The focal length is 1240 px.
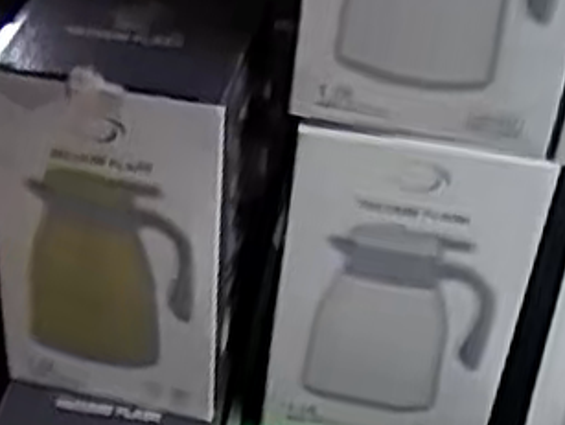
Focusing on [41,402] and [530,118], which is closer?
[530,118]

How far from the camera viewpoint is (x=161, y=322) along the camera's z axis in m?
0.828

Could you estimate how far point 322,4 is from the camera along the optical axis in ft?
2.304

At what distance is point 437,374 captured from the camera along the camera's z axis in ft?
2.796

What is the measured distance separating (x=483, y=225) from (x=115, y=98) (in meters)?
0.235

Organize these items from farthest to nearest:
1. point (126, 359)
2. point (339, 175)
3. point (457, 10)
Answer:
point (126, 359) > point (339, 175) > point (457, 10)

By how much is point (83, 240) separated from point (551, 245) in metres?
0.294

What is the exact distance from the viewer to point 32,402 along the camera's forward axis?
2.933 ft

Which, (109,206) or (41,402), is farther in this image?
(41,402)

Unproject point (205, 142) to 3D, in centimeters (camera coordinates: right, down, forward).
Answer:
(-4.5, -4.0, 71.6)

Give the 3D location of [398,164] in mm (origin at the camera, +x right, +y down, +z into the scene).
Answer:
(70, -29, 760)

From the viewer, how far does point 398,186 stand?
0.763 metres

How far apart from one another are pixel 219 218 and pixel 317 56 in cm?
11.9

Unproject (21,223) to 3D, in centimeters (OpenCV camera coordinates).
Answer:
(-17.3, 0.8, 81.4)

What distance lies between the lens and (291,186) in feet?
2.570

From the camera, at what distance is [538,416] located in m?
0.858

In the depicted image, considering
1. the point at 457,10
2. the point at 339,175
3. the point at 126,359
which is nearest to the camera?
the point at 457,10

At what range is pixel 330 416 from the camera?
899 mm

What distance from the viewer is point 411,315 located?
826 mm

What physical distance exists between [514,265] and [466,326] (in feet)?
0.192

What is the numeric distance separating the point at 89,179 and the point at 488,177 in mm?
243

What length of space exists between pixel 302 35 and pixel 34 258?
247 mm
